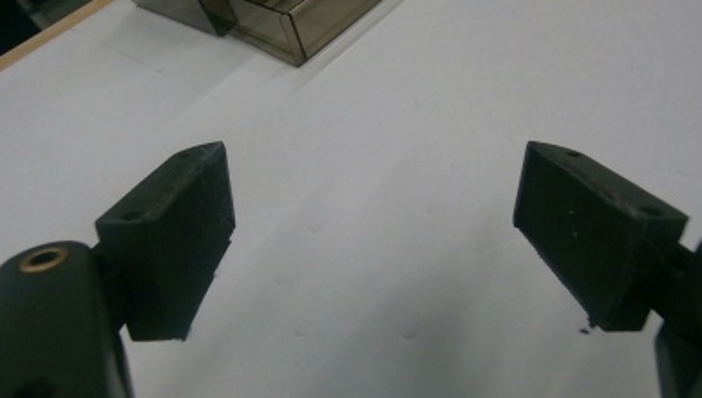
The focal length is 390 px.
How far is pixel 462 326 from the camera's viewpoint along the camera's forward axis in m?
0.150

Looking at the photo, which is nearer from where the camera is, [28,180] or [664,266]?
[664,266]

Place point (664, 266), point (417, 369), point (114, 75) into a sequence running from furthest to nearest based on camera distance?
point (114, 75) > point (417, 369) > point (664, 266)

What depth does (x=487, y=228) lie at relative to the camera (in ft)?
0.567

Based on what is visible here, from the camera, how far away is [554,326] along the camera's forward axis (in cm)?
14.5

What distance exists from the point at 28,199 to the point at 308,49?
0.190m

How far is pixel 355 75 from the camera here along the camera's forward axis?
25.9 cm

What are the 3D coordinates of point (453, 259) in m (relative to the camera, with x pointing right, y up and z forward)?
(0.044, -0.026, 0.167)

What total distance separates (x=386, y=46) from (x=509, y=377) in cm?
21.9

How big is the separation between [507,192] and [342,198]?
0.079 meters

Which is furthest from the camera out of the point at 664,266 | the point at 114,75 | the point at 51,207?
the point at 114,75

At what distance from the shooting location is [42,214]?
20.3cm

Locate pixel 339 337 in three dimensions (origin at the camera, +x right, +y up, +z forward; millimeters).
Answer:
(-4, -54, 153)

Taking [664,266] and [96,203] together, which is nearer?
[664,266]

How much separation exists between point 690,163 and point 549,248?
0.128 meters

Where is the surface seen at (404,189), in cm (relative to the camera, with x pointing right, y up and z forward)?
(2.6, 0.5, 19.4)

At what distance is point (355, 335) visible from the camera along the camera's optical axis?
0.501ft

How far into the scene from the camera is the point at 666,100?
0.197 metres

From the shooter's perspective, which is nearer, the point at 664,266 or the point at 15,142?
the point at 664,266

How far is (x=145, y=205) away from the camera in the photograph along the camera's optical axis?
7.4cm

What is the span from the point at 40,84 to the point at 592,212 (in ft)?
1.253

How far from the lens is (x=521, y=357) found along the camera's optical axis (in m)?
0.140

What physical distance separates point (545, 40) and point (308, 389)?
24.1 cm
